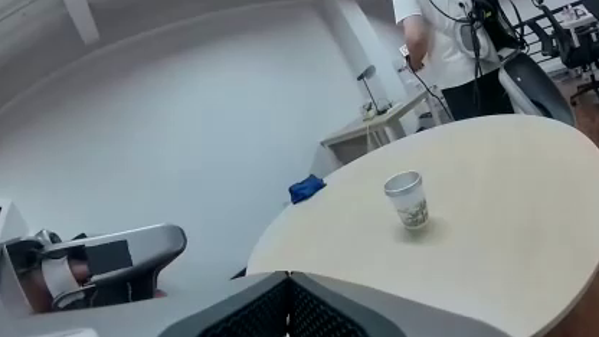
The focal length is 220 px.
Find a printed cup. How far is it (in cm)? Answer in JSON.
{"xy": [405, 202], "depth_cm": 34.7}
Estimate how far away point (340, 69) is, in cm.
261.8
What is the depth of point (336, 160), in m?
2.44
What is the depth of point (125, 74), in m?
1.57
